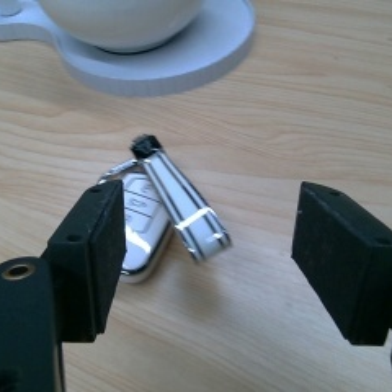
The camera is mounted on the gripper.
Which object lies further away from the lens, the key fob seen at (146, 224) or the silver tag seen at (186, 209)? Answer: key fob
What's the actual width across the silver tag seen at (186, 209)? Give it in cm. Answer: 1.5
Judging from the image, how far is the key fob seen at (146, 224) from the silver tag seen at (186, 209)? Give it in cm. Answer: 3.4
